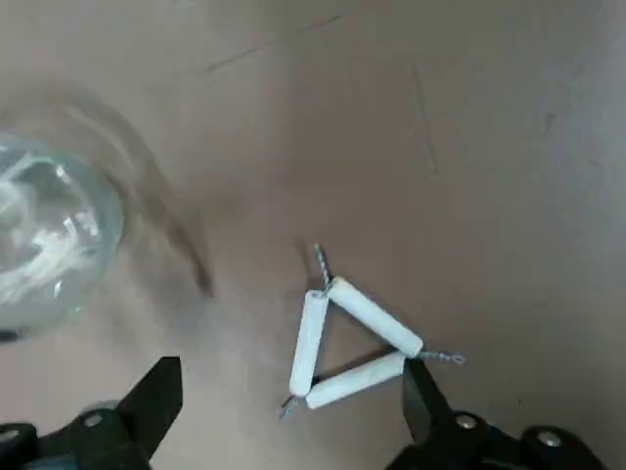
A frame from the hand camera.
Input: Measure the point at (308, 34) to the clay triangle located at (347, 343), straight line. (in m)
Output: Roughly 0.144 m in a straight line.
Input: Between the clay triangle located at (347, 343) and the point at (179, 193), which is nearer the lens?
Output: The closer one is the point at (179, 193).
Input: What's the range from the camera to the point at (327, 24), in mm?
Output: The camera is 152 mm from the point at (327, 24).
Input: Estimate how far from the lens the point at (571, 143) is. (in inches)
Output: Its depth is about 6.7 in.
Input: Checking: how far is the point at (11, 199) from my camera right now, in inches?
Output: The camera is 5.8 in from the point at (11, 199).
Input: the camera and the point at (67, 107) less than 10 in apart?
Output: yep
